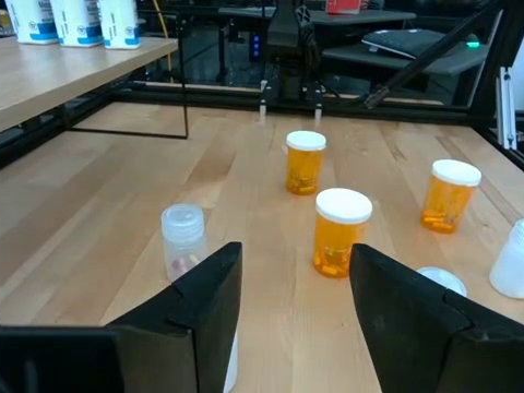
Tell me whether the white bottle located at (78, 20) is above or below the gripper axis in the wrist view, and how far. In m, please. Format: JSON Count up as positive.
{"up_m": 0.112}
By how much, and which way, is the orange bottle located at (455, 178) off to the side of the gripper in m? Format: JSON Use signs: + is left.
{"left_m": -0.173}
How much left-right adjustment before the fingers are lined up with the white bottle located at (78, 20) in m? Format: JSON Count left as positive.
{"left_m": 0.225}
